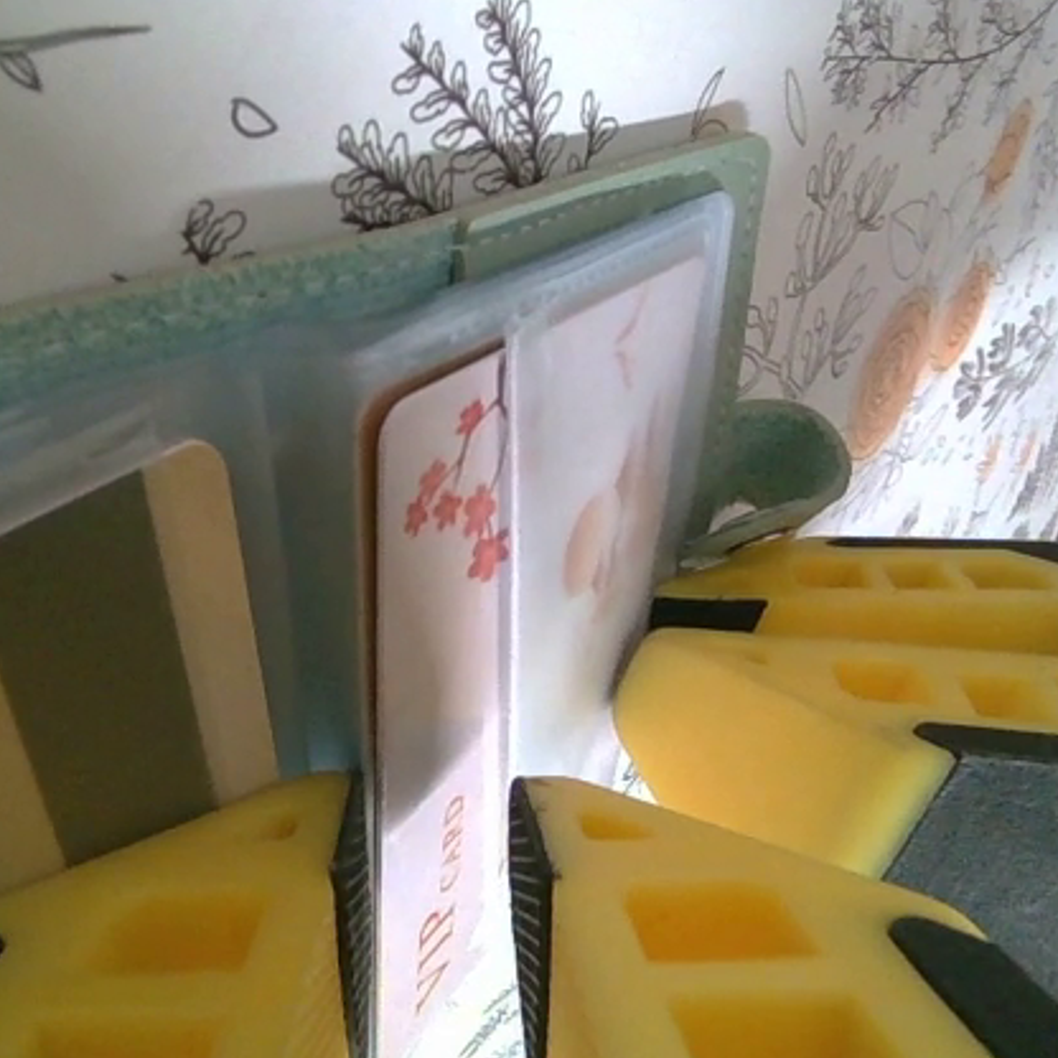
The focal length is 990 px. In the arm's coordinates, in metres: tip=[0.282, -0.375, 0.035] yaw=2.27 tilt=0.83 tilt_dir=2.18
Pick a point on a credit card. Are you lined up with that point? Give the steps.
Credit card: at (443, 611)
Spot straight below the gripper: (420, 799)
Gap right in the picture ≈ 0.003 m
Gap up in the picture ≈ 0.021 m
Picture right, in the arm's axes = (cos(yaw), sin(yaw)) = (cos(2.27), sin(2.27)) = (-0.644, 0.765)
Picture up, in the arm's axes = (-sin(yaw), cos(yaw)) = (-0.765, -0.644)
Move = gap right × picture right + gap up × picture up = 0.003 × (-0.644, 0.765) + 0.021 × (-0.765, -0.644) = (-0.018, -0.011) m
Goal = tip + move = (0.282, -0.375) + (-0.018, -0.011) = (0.264, -0.386) m
Distance to move = √((-0.018)² + (-0.011)²) = 0.021 m
Lined up (within 0.02 m)? 0.021 ≥ 0.02, so no
